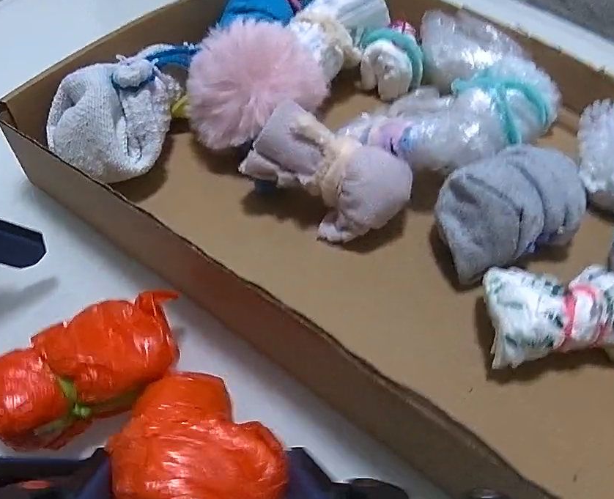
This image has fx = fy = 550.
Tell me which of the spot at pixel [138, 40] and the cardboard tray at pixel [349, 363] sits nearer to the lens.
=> the cardboard tray at pixel [349, 363]
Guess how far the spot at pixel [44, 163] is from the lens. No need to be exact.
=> 20 cm
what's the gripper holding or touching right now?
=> Looks like an orange-red plastic-wrapped bundle
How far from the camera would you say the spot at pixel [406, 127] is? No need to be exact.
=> 21 cm
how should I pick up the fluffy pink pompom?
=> Close in gently past the loose fluff until you feel the firmer core, then lift.
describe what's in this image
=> A shallow cardboard box on a white surface holds a fluffy pink pompom and various bundles of cloth and clear plastic, with two orange-red plastic-wrapped bundles outside it near the gripper.
